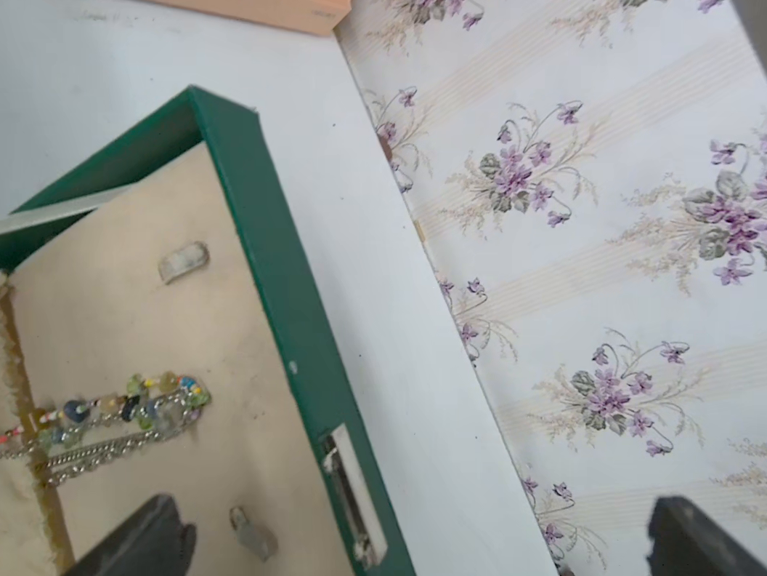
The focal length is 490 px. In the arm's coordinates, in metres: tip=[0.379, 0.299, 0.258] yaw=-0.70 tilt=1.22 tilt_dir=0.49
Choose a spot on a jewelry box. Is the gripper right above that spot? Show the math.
Jewelry box: pixel (282, 263)
Going straight down, the gripper lands at: (50, 565)
Error right in the picture ≈ -0.016 m (measured parallel to the ground, though from here the point appears right of the landing spot)
Error up in the picture ≈ 0.064 m
Picture right, in the arm's axes = (cos(yaw), sin(yaw)) = (cos(-0.70), sin(-0.70)) = (0.765, -0.644)
Picture up, in the arm's axes = (-sin(yaw), cos(yaw)) = (0.644, 0.765)
Move = error right × picture right + error up × picture up = -0.016 × (0.765, -0.644) + 0.064 × (0.644, 0.765) = (0.029, 0.059) m
New position = tip + move = (0.379, 0.299) + (0.029, 0.059) = (0.408, 0.358) m
Distance to move = √(0.029² + 0.059²) = 0.066 m
Lined up (within 0.02 m)? 0.066 ≥ 0.02, so no
